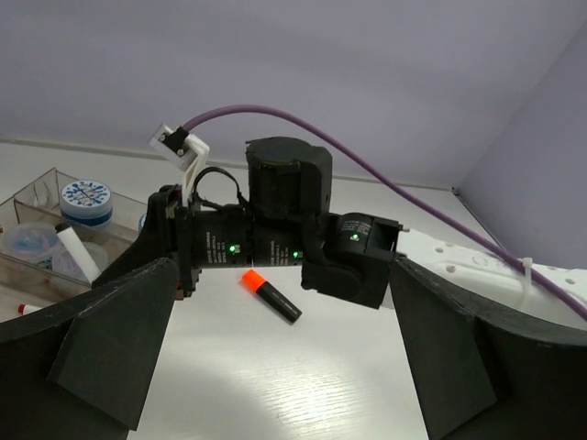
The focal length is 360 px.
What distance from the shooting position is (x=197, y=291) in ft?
1.70

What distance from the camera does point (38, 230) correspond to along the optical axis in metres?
0.45

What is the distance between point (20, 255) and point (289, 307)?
1.132 feet

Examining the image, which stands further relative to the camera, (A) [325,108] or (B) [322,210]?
(A) [325,108]

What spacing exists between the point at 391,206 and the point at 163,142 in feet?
2.17

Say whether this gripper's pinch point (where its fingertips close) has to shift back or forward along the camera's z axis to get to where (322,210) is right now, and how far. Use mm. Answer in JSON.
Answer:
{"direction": "forward", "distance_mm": 159}

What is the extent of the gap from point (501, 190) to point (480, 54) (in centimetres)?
36.7

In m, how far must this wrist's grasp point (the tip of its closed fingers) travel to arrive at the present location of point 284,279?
0.44

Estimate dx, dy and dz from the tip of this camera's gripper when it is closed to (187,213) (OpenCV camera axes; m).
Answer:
(-0.087, -0.027, 0.157)

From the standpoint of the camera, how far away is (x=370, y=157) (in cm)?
90.8

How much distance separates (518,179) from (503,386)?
1.02 metres

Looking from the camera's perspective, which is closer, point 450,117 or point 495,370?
point 495,370

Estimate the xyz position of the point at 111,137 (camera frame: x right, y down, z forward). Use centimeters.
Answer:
(-36.1, -17.2, 69.5)

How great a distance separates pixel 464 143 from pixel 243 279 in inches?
29.06

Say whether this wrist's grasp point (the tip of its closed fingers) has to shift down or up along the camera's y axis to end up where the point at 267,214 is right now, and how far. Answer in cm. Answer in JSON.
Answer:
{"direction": "up", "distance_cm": 2.6}

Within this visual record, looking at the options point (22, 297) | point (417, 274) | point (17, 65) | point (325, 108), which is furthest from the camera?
point (325, 108)

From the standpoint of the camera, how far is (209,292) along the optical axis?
52.2cm

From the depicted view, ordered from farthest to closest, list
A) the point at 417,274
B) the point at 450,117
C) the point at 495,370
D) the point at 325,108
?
the point at 450,117
the point at 325,108
the point at 417,274
the point at 495,370

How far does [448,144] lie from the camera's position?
0.95m

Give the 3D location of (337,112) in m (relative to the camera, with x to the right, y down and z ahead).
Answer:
(0.091, -0.250, 0.793)

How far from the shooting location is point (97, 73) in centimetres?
61.4

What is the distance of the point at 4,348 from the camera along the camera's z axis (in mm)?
65

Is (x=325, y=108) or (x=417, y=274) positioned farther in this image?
(x=325, y=108)

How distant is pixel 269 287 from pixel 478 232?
636 mm

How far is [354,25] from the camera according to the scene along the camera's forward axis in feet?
2.21

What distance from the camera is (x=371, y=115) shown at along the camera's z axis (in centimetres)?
82.4

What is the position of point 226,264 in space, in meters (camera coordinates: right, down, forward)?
(-0.065, 0.036, 0.334)
